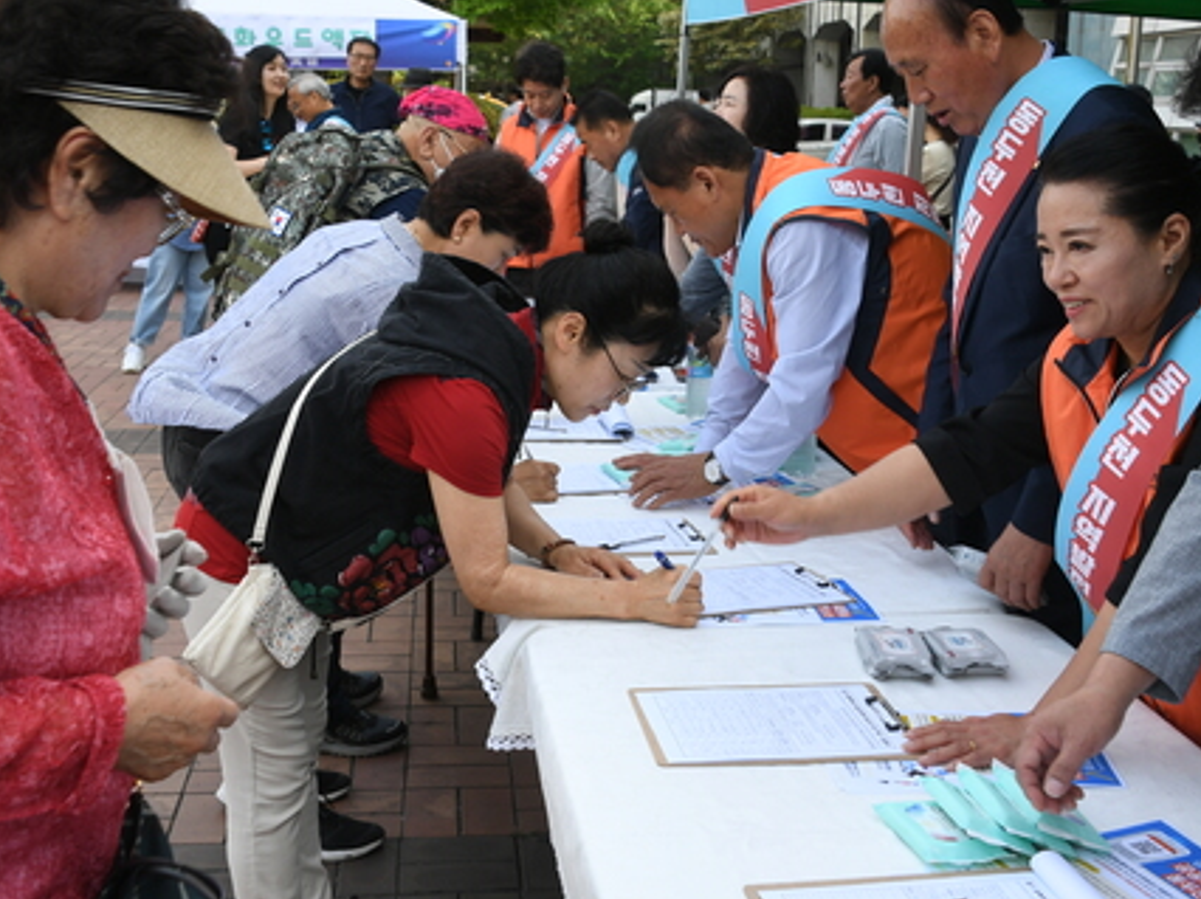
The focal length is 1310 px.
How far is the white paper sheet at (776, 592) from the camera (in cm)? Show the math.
Edge pixels: (702, 609), (851, 596)
Real size ≈ 26.5 cm
Apparent size = sqrt((851 - 702)^2 + (609 - 596)^2) = 150 px
Depth = focal length * real size / apparent size = 1310 * 26.5 / 150 = 231.4 cm
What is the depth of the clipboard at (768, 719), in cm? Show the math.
Edge pixels: (643, 728), (902, 721)
Real size ≈ 34.5 cm
Apparent size = sqrt((902 - 643)^2 + (728 - 721)^2) = 259 px
Depth = focal length * real size / apparent size = 1310 * 34.5 / 259 = 174.5 cm
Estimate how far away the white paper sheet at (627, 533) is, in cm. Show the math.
Edge pixels: (546, 518), (706, 535)
Real size ≈ 32.7 cm
Apparent size = sqrt((706 - 546)^2 + (535 - 518)^2) = 161 px
Depth = focal length * real size / apparent size = 1310 * 32.7 / 161 = 266.1 cm
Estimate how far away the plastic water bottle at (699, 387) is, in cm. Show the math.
Edge pixels: (703, 355), (691, 420)
Real size ≈ 18.9 cm
Apparent size = sqrt((703 - 691)^2 + (420 - 355)^2) = 66 px
Depth = focal length * real size / apparent size = 1310 * 18.9 / 66 = 375.1 cm
